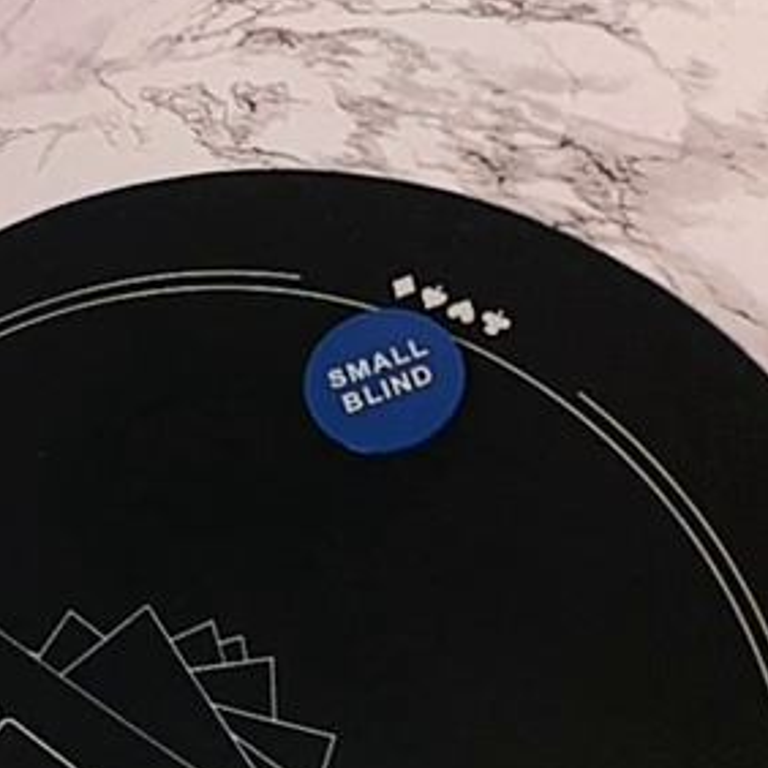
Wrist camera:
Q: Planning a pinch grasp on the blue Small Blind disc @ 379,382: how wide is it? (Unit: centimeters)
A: About 4.9 centimeters
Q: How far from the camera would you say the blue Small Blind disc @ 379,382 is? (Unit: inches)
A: About 11.0 inches
